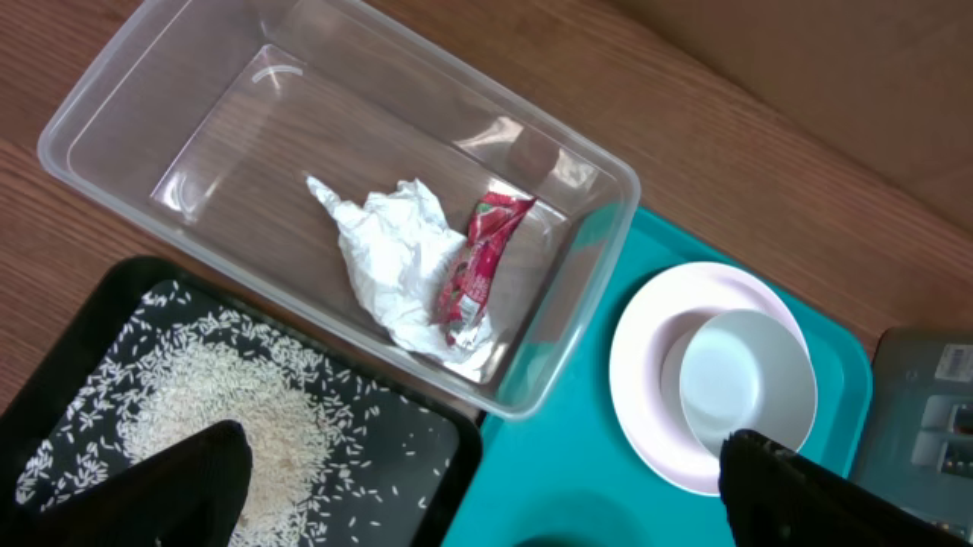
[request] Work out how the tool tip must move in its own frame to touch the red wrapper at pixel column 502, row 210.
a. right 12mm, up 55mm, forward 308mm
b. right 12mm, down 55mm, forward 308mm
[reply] b.
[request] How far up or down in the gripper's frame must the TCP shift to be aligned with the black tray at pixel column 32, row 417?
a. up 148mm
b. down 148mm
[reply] b.
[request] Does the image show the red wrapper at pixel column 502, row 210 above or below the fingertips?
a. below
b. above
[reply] b.
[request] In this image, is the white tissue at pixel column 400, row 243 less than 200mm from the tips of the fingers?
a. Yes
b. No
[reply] b.
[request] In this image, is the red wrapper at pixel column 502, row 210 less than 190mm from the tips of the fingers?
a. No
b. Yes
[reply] a.
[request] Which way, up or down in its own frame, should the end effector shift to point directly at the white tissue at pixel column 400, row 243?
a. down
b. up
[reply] a.
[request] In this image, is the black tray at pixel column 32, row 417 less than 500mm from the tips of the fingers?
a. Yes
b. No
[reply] a.
